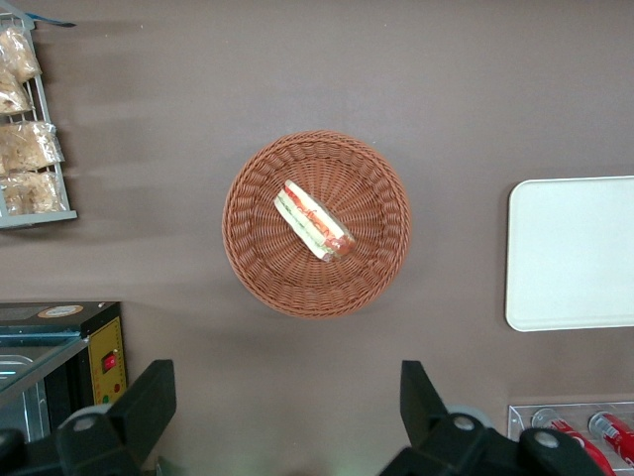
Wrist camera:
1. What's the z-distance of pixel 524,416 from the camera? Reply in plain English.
The distance from the camera to pixel 524,416 comes out to 688 millimeters.
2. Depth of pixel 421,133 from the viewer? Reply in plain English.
In camera coordinates, pixel 421,133 has a depth of 603 millimeters.
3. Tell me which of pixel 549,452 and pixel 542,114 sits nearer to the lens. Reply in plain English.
Weighing pixel 549,452 against pixel 542,114 for camera distance, the nearer is pixel 549,452.
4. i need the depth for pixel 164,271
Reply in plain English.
The distance between the lens and pixel 164,271 is 631 millimeters.
